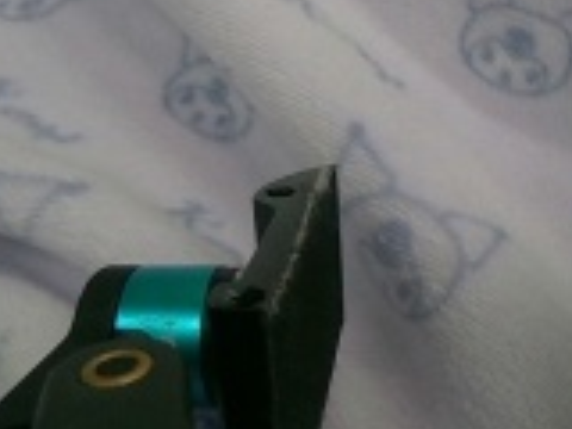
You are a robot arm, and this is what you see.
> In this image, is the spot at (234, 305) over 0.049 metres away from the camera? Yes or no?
Yes.
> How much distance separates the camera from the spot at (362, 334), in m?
0.101 metres.
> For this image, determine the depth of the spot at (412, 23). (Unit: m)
0.131 metres.
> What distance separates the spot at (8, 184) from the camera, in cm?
11.6 centimetres.
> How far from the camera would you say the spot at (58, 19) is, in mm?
147 millimetres.
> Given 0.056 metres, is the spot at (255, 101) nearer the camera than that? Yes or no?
No.
